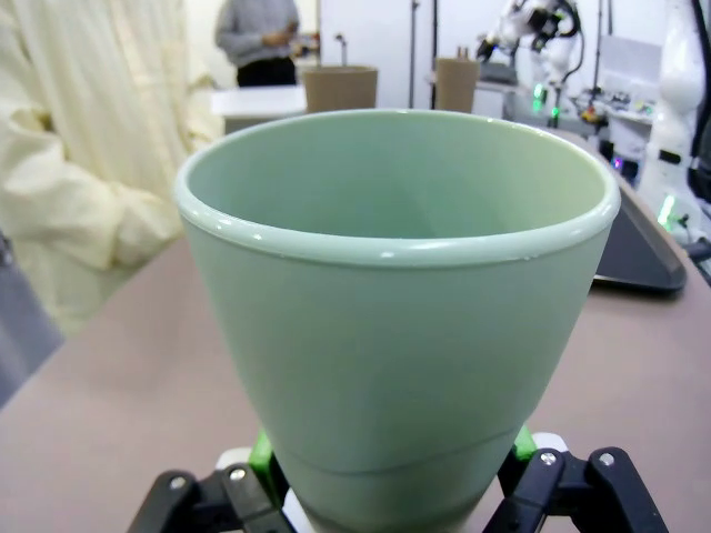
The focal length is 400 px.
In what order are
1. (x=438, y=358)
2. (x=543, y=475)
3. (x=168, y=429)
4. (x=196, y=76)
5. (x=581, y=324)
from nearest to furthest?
(x=438, y=358)
(x=543, y=475)
(x=168, y=429)
(x=581, y=324)
(x=196, y=76)

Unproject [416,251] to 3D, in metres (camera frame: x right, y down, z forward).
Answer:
(0.008, -0.003, 0.054)

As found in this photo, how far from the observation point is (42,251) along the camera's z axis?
471 mm

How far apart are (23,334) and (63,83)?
74.29 inches

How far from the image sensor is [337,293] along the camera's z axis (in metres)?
0.057

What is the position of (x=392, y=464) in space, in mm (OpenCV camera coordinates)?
(8, 40, 78)

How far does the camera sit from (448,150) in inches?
4.57

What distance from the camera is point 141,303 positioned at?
0.322 metres

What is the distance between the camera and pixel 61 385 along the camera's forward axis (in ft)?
0.777

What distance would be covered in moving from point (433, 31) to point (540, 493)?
363.3 cm

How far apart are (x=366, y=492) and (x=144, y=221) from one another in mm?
529

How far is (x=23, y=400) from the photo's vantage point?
0.719 feet

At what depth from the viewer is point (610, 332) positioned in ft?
0.917

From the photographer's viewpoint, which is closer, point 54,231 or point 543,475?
point 543,475

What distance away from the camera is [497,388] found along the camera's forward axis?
6.9cm

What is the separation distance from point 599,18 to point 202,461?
382.0 centimetres

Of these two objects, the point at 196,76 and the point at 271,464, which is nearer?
the point at 271,464

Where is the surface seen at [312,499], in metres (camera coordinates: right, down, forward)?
(-0.012, 0.061, 0.098)

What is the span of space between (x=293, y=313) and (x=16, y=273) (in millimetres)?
3088

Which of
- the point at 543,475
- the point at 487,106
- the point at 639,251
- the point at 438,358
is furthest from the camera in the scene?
the point at 487,106

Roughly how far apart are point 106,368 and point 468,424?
279mm

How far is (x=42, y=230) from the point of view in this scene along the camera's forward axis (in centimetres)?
39.8
